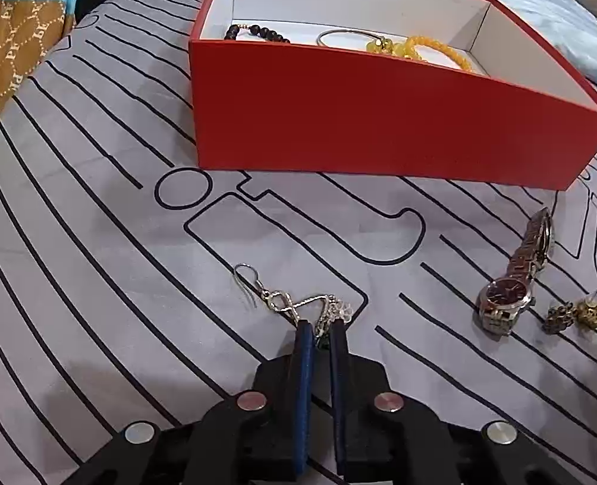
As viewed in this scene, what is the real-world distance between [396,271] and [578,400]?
112 mm

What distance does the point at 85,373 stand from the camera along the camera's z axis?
108mm

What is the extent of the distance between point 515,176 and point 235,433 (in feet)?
0.630

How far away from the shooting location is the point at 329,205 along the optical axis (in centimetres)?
16.2

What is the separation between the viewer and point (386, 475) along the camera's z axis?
0.066m

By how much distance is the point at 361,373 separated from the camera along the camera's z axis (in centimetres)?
9.1

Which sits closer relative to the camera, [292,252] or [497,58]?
[292,252]

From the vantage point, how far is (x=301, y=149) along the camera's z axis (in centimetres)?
15.7

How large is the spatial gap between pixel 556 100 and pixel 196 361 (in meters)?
0.189

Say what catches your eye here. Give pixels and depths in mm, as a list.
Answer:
- bed [82, 265]: 128 mm
- silver earring [288, 301]: 135 mm

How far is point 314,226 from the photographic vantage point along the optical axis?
15.5cm

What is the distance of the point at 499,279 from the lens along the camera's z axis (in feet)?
0.492

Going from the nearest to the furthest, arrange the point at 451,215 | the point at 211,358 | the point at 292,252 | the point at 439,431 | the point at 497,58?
the point at 439,431 → the point at 211,358 → the point at 292,252 → the point at 451,215 → the point at 497,58

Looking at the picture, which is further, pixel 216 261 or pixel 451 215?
pixel 451 215

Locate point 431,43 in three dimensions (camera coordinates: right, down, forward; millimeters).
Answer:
(114, -174, 270)

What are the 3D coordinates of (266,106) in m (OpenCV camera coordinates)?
(-0.013, -0.053, 0.135)

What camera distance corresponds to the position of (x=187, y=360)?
0.118 m
